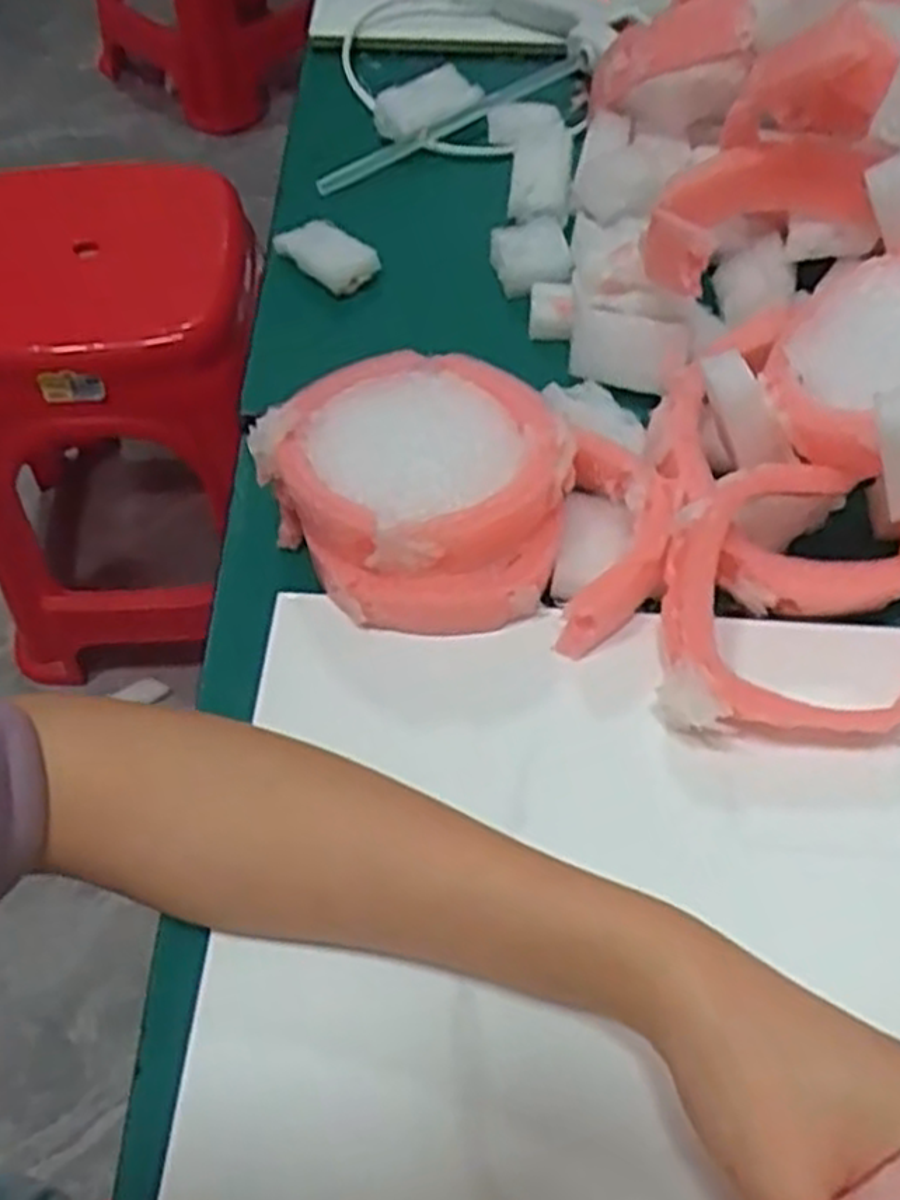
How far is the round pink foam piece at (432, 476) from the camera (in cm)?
39.3
